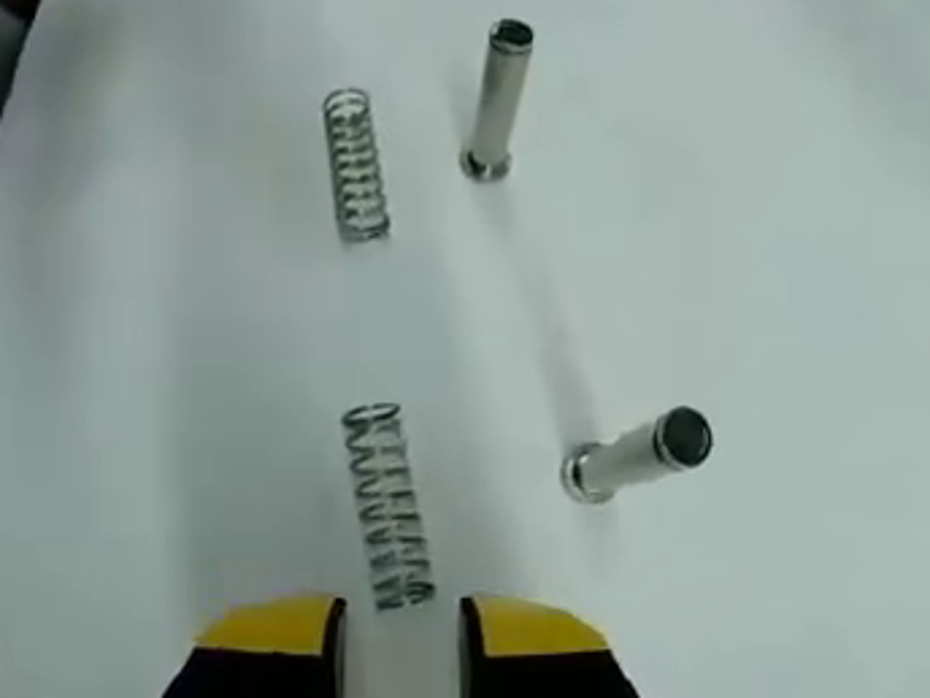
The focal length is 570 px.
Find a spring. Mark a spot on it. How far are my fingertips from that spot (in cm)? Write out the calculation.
Where the fingertips would meet: at (400, 615), depth ≈ 12.5 cm
Spring: at (393, 523), depth ≈ 14.4 cm
Forward = object depth - fingertip depth = 14.4 - 12.5 = 1.9 cm
Right of the fingertips ≈ -0.1 cm
Down from the fingertips ≈ -1.8 cm
Distance = √(forward² + right² + down²) = √(1.9² + (-0.1)² + (-1.8)²) = 2.6 cm
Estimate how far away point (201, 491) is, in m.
0.148
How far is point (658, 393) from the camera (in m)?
0.153
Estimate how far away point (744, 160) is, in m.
0.181
